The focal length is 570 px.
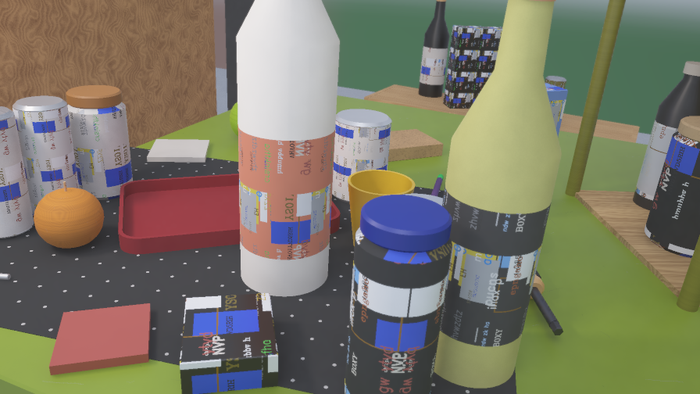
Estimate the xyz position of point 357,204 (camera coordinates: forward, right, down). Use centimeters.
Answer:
(60.5, 0.8, 0.8)

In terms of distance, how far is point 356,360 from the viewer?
1.289 ft

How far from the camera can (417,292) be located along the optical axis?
35.7 cm

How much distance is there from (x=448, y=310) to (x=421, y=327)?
0.07 m

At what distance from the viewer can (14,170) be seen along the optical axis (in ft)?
1.94

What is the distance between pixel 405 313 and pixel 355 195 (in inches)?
9.98

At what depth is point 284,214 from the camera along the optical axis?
50.9 cm

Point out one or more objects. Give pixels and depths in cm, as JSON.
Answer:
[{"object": "jar", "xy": [397, 295], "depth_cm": 35.7}, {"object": "can", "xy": [45, 145], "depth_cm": 61.7}]

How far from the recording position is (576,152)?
0.80m

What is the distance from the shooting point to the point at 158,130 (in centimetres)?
125.4

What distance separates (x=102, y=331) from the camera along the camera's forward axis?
46.8 cm

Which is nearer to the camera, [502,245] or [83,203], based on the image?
[502,245]

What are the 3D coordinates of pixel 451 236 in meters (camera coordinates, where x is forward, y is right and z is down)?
(0.412, 0.073, 0.028)

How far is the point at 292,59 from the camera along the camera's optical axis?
0.46 metres

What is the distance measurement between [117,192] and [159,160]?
139mm

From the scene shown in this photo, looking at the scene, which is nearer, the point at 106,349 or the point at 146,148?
the point at 106,349

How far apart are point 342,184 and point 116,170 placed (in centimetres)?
28.1

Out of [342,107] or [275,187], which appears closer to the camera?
[275,187]
